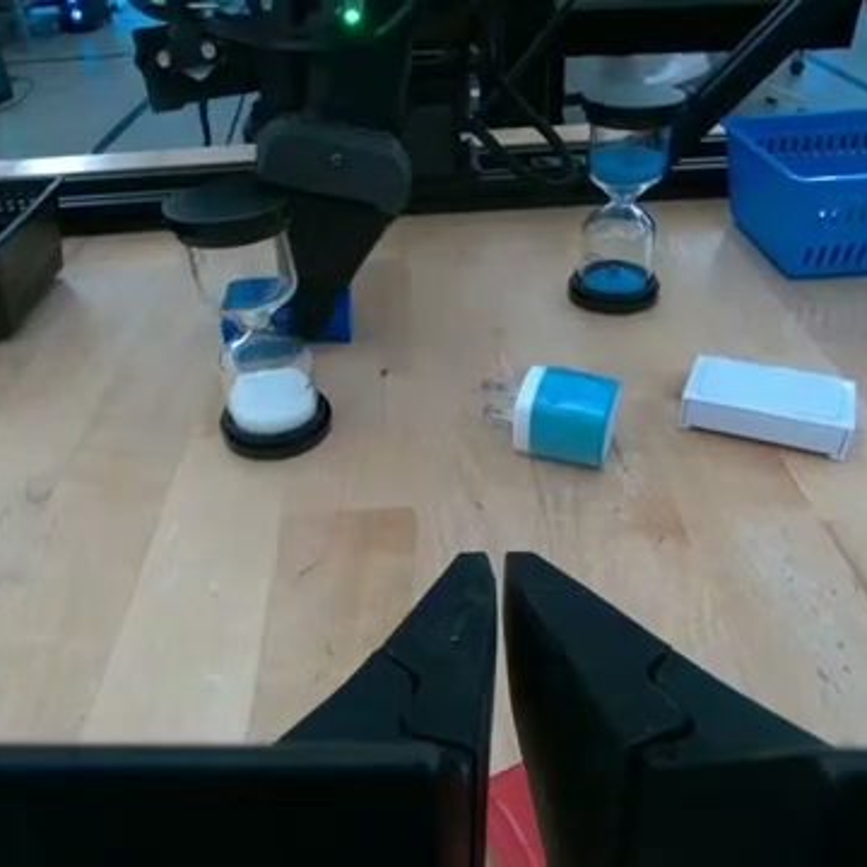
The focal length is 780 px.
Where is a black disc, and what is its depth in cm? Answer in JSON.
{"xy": [263, 446], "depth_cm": 30.9}
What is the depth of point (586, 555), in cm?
26.0
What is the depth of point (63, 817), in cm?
3.6
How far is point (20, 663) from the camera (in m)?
0.24
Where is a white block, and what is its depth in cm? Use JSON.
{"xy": [774, 405], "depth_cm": 29.3}
